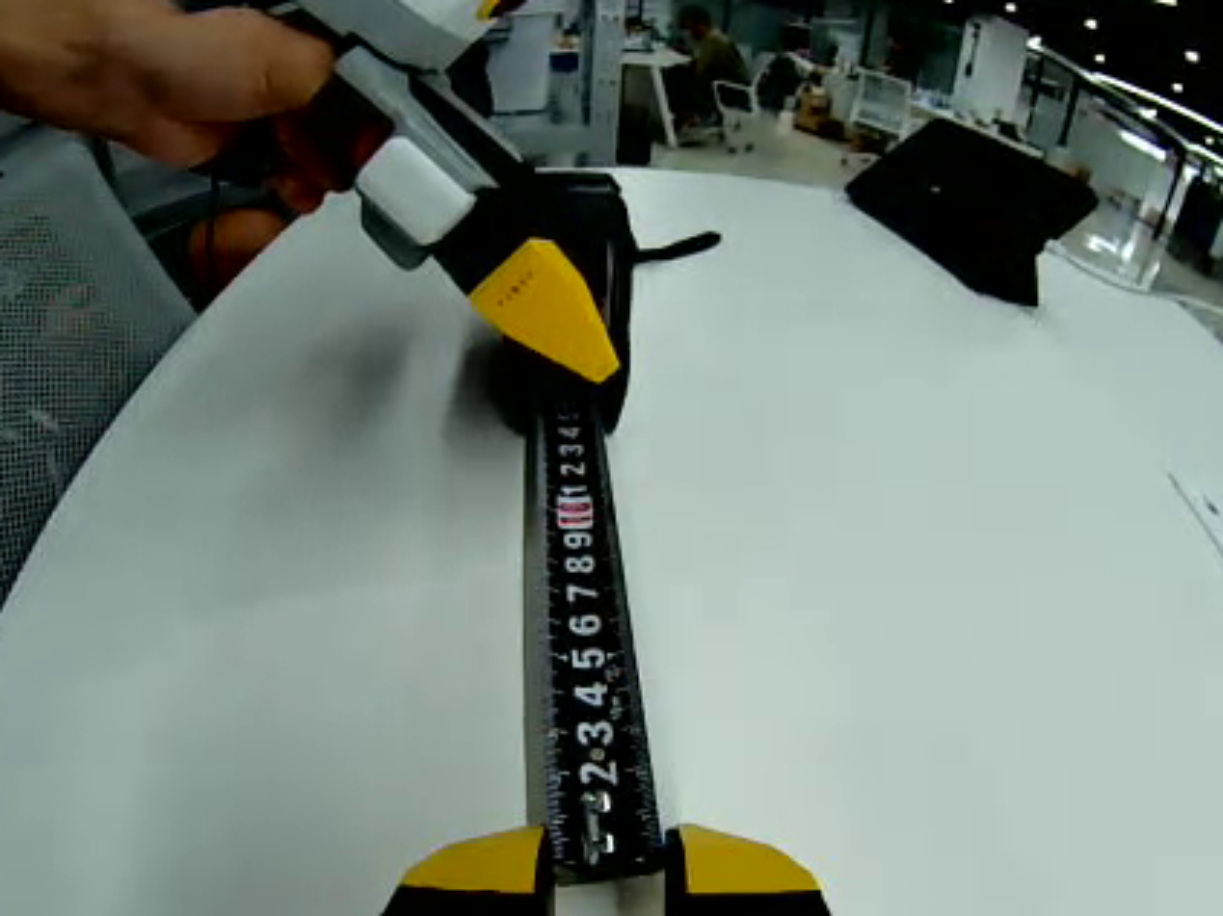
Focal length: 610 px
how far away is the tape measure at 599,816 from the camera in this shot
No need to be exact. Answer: It's roughly 0.11 m from the lens.
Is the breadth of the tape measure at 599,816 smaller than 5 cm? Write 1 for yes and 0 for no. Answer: 1
